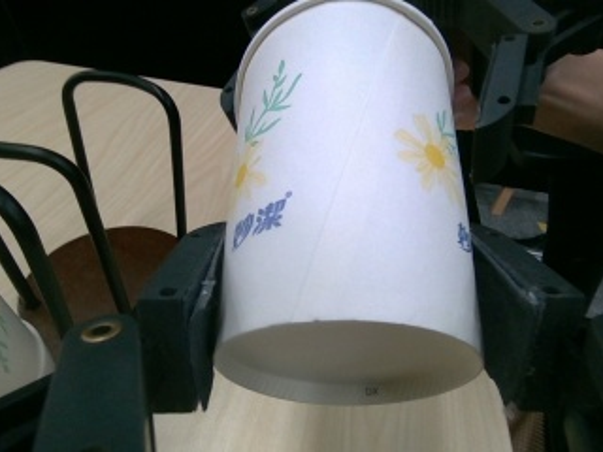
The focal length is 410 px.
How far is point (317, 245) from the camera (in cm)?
6.3
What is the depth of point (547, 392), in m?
0.07
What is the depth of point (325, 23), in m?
0.09
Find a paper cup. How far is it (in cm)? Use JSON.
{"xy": [349, 322], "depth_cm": 5.8}
